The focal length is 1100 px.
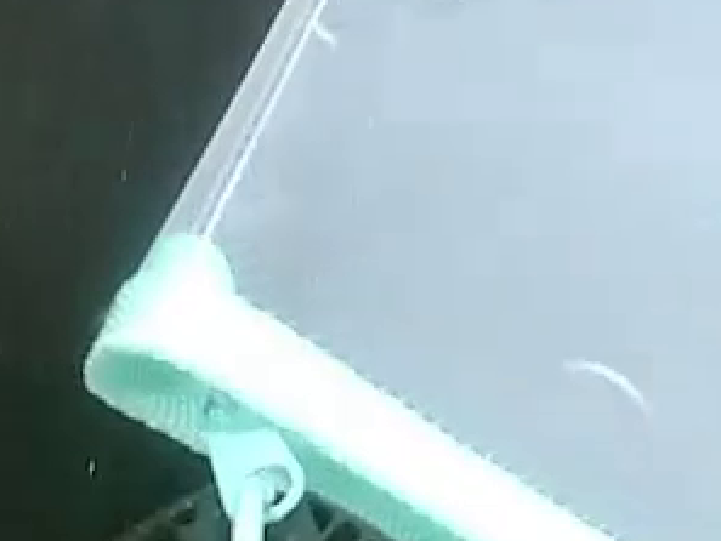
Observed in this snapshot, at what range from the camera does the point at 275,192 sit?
212mm

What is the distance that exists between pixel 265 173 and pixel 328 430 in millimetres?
85

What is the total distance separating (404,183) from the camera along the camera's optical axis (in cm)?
21.4

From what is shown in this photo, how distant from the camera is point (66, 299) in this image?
8.18 inches

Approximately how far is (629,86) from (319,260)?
7.4 centimetres

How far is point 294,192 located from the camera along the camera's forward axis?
0.693ft

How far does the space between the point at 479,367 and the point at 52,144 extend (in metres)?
0.091

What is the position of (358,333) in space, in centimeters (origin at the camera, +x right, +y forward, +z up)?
(0.0, 20.8, -1.2)

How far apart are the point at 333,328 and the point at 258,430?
7.6 cm

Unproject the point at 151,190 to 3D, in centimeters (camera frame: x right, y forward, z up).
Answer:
(-4.0, 21.2, 1.5)

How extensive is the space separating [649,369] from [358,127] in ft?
0.242

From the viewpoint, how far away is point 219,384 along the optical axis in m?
0.133

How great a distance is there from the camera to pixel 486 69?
22.4 cm

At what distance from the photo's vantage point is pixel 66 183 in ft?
0.688

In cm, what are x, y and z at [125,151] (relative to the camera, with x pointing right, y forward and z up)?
(-4.5, 21.2, 2.3)

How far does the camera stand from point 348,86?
218 mm

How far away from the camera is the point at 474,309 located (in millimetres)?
211

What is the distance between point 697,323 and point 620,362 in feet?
0.065
